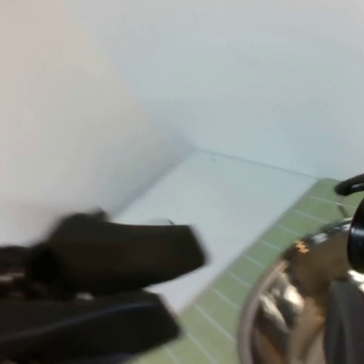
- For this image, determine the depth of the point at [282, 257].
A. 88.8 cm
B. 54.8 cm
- B.
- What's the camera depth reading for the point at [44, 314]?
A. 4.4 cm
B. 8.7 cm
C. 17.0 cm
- C.
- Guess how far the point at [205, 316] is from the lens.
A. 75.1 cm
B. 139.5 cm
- A.
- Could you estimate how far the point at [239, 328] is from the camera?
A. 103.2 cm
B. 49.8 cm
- B.
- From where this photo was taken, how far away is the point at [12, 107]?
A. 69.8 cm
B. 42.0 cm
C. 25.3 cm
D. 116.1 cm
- D.
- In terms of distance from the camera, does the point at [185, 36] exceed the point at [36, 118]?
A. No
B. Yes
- A.
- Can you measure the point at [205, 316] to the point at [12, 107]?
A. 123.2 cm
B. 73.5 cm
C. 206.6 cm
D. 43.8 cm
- B.
